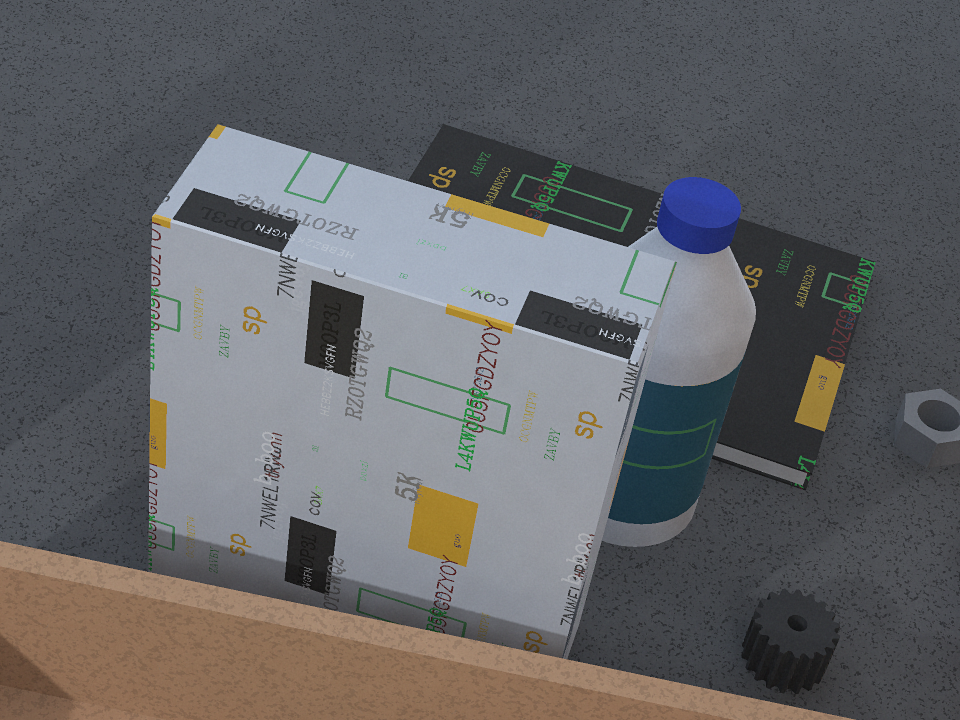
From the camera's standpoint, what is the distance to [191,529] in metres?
0.717

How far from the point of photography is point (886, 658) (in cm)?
78.1

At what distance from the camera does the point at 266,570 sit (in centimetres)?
72.0

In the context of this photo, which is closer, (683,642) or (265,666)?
(265,666)

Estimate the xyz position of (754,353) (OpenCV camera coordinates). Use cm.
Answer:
(12.9, -0.3, 88.7)

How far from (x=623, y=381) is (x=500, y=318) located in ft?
0.145

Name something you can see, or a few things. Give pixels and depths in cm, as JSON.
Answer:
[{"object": "box", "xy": [387, 394], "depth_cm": 63.7}, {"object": "nut", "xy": [925, 437], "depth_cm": 85.5}]

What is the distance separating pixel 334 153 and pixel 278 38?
103mm

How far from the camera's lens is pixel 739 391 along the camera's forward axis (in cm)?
86.7

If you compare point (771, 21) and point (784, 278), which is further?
point (771, 21)

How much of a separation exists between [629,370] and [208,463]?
177 millimetres

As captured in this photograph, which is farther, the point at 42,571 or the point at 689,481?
the point at 689,481

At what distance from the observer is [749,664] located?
0.765 m

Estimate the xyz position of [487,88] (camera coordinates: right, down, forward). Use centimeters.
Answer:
(0.4, -14.8, 102.9)

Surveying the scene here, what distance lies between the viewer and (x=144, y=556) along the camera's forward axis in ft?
2.523

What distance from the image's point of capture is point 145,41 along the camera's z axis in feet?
3.344

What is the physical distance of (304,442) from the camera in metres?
0.666

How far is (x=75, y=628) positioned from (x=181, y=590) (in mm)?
46
